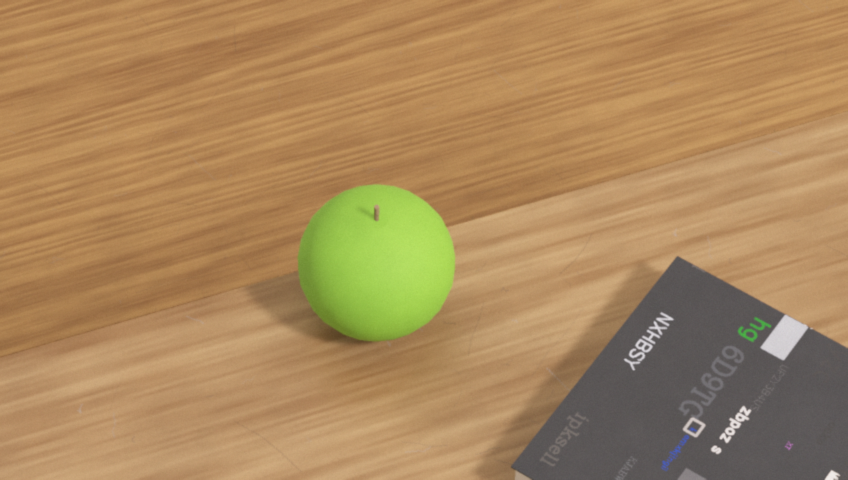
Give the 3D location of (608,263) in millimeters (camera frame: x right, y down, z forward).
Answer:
(95, 12, 1559)

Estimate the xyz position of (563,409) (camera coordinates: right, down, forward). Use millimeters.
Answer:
(68, 83, 1472)

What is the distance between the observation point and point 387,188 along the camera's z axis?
1503 mm

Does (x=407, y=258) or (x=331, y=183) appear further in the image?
(x=331, y=183)

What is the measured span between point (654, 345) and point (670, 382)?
0.075ft

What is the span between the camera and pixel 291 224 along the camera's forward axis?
107.28 inches

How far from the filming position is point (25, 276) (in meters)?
2.686

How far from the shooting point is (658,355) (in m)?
1.492

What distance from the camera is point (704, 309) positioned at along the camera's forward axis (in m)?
1.509

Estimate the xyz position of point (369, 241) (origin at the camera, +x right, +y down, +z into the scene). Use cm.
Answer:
(-2.7, 0.1, 147.7)

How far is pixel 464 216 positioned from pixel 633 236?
1166 mm

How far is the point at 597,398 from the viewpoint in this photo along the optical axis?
147.6 cm

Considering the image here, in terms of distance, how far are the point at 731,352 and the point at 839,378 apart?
0.178 feet

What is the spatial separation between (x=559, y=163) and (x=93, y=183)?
426mm

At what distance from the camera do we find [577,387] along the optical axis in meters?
1.480

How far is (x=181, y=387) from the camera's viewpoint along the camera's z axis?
1510 millimetres

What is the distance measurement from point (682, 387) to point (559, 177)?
1287 mm

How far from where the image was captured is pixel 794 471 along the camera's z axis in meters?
1.453

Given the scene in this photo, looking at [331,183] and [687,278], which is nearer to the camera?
[687,278]

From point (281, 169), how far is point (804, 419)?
1.338 metres
